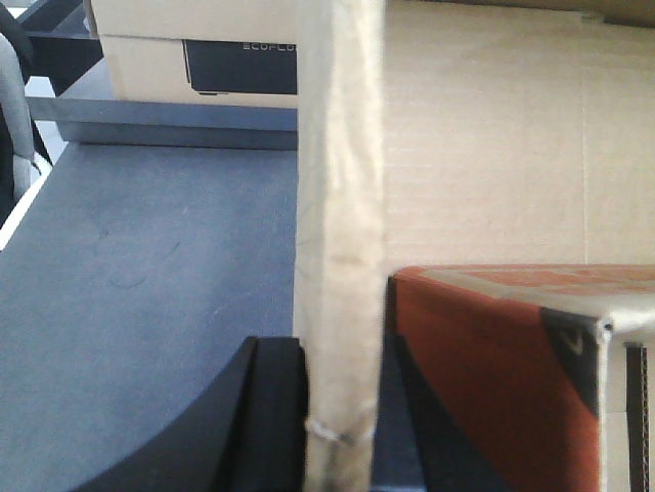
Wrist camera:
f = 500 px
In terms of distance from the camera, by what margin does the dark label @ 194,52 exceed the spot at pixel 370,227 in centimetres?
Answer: About 65.6 cm.
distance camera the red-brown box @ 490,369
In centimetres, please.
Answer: About 15.9 cm.
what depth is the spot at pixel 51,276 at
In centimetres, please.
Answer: Depth: 64.7 cm.
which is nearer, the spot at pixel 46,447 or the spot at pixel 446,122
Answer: I'd say the spot at pixel 446,122.
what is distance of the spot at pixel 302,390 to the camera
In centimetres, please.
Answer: That's 8.9 cm.
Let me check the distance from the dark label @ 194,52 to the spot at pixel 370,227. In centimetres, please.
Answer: They're about 72.5 cm apart.
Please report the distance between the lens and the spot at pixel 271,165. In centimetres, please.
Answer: Roughly 81.1 cm.
